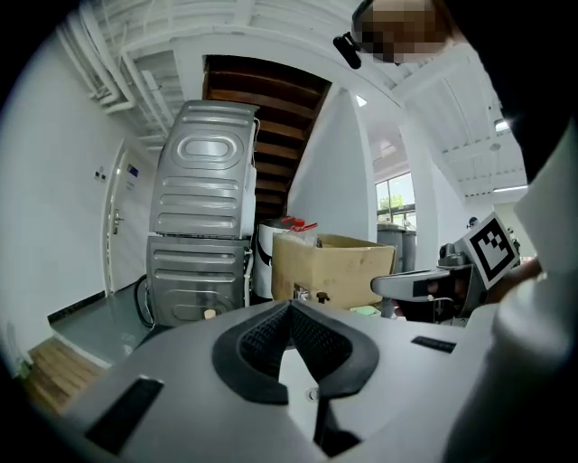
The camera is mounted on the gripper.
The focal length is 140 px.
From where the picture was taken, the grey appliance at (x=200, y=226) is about 58.0 cm away.
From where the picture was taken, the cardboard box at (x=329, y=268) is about 48.0 cm away.
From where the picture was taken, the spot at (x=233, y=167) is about 63.4 cm away.
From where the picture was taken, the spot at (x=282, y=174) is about 188.6 cm away.
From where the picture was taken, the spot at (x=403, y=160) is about 315.9 cm away.
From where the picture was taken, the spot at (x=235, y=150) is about 63.5 cm away.
